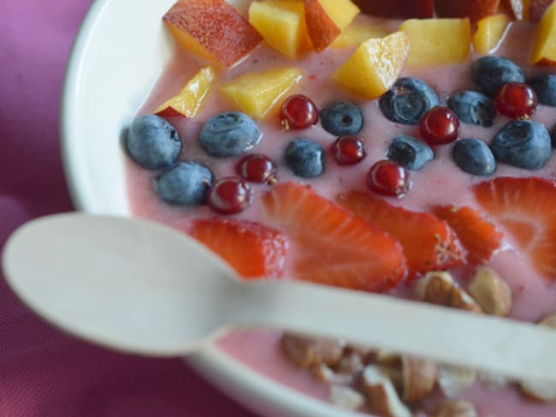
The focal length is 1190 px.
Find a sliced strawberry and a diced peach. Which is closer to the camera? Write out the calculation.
Sliced strawberry: pixel (334, 242), depth ≈ 25.3 cm
Diced peach: pixel (375, 66), depth ≈ 28.6 cm
Comparison: 25.3 < 28.6
Closer to the camera: sliced strawberry
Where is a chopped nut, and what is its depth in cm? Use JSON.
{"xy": [445, 292], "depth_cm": 24.5}
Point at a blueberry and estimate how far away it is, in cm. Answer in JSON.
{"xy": [229, 134], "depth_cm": 27.0}
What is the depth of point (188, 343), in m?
0.216
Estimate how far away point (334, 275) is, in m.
0.250
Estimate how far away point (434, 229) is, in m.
0.256
